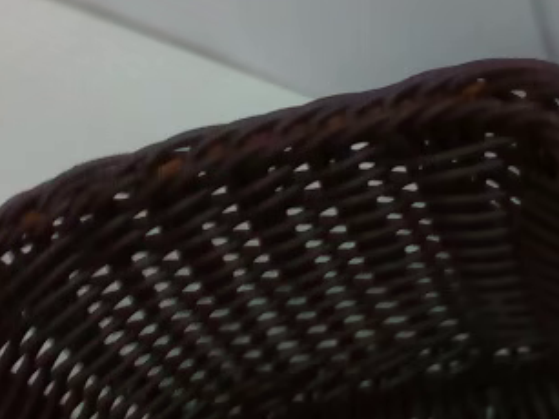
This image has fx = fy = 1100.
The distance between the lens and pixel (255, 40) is 16.4in.
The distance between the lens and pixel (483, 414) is 13.3in.
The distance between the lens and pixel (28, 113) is 19.3in.
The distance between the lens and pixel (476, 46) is 12.4in.
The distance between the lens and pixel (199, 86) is 18.0in.
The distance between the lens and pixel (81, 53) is 19.8in.
